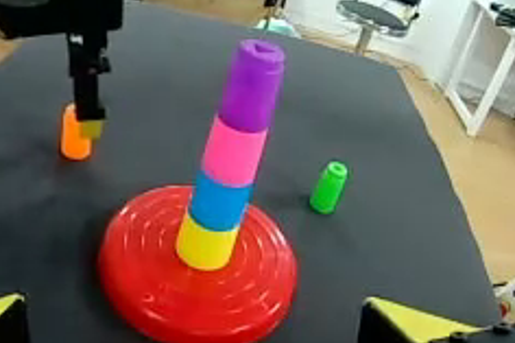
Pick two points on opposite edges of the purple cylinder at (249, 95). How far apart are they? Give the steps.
True size ≈ 5.7 cm
Edge pixels: (241, 129), (264, 42)
Apparent size = √((264 − 241)² + (129 − 42)²) = 90 px
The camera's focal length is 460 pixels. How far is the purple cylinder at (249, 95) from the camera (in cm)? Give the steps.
Depth = focal length × true size ÷ apparent size = 460 × 5.7 ÷ 90 = 29.1 cm
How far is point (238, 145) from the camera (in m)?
0.304
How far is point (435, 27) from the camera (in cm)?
268.4
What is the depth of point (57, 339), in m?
0.312
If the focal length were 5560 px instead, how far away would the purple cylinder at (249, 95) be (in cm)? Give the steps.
Depth = focal length × true size ÷ apparent size = 5560 × 5.7 ÷ 90 = 352.1 cm
